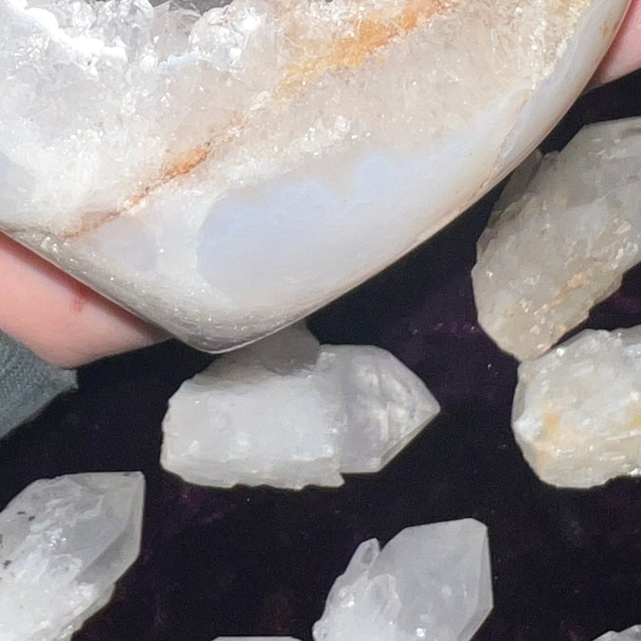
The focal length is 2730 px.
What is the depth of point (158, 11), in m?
0.303
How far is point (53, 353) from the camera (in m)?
0.355
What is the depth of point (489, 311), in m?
0.372
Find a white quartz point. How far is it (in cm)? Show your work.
Pixel: (295, 416)
Edges: (164, 435), (434, 398)
Apparent size = √((434 - 164)² + (435 - 398)²) = 273 px
True size ≈ 3.7 cm
Depth = focal length × true size / apparent size = 2730 × 3.7 / 273 = 37.0 cm
